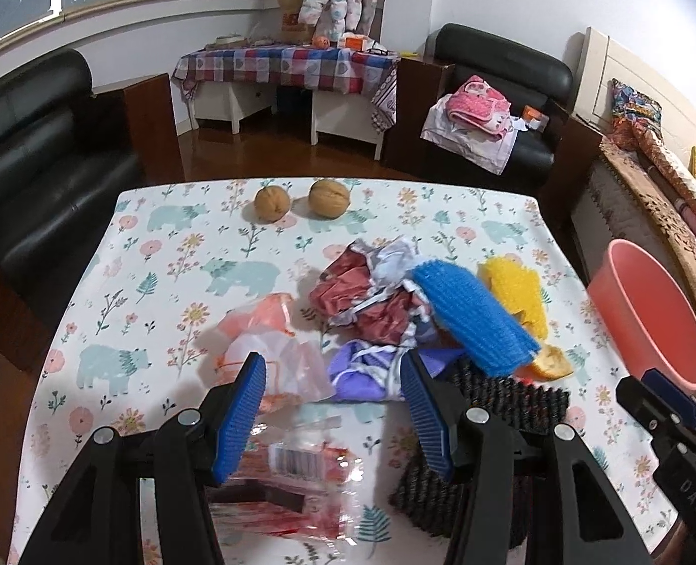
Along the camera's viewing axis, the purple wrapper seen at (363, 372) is 17cm out.
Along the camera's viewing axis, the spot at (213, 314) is 21cm out.
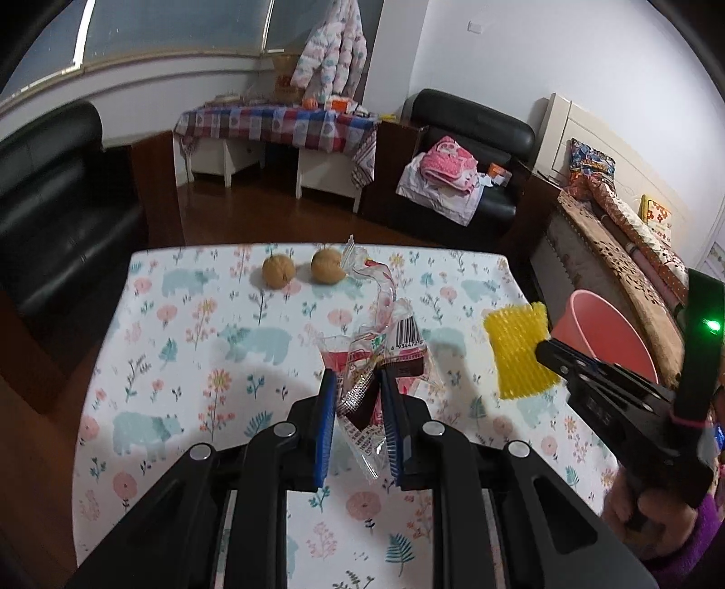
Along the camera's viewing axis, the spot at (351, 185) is 138cm out.
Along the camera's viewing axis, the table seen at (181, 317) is 23cm out.
